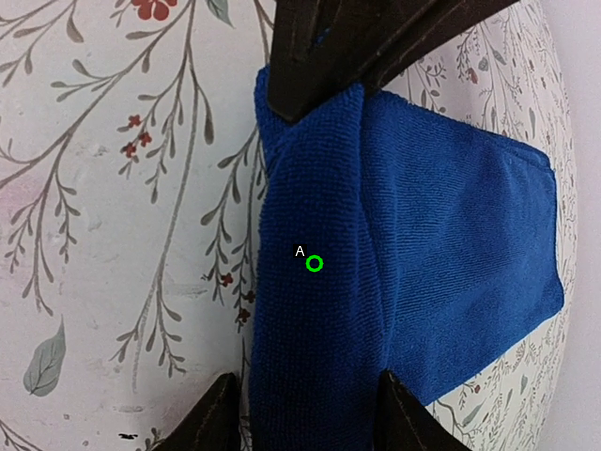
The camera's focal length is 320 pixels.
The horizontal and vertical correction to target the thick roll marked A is 0.1 inches right and 1.8 inches up.
